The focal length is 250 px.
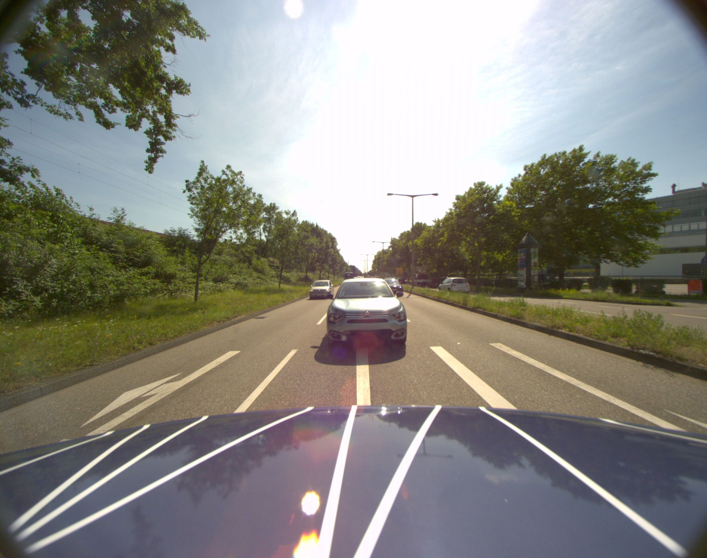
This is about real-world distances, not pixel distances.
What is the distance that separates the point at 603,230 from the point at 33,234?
3895cm

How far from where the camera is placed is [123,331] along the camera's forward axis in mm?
7312

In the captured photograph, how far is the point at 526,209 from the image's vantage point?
3269cm

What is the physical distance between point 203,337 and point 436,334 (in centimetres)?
663

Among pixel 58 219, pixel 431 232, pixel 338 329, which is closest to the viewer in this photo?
pixel 338 329

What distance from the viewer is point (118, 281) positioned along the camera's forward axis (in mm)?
11971

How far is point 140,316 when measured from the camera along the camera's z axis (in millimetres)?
9625

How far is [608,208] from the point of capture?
27.0 m

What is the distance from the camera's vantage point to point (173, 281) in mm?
14953

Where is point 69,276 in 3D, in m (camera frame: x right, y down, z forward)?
(-11.43, -0.20, 9.94)

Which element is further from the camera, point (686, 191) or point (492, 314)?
point (686, 191)

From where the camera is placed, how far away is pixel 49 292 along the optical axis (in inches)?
358

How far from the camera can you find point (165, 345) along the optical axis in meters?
6.06

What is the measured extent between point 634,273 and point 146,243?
9851 cm

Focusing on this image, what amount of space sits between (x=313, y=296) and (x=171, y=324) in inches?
428

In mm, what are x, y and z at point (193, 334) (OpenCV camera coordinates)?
(-4626, 1523, 7116)

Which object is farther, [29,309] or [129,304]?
[129,304]

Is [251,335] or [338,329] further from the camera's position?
[251,335]

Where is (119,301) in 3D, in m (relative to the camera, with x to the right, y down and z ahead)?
(-10.50, 0.87, 11.08)

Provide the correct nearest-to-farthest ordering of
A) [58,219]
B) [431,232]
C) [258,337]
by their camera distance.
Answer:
[258,337], [58,219], [431,232]

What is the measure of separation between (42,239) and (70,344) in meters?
7.52

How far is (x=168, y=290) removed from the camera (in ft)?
47.2

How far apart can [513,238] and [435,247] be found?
54.3 ft
